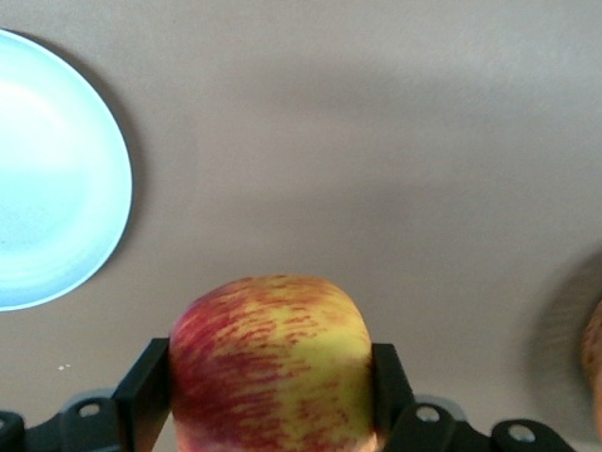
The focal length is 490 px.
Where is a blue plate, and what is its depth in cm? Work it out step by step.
Pixel: (15, 170)
Opposite edges: (14, 34), (14, 308)
Span in pixels = 308 - 34 = 274 px
Real span ≈ 19.3 cm
Distance = focal length * real span / span in pixels = 490 * 19.3 / 274 = 34.5 cm
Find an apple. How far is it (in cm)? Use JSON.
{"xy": [271, 402], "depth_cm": 12.6}
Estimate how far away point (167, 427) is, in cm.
42.9
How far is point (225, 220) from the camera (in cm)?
38.7
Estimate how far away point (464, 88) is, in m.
0.39
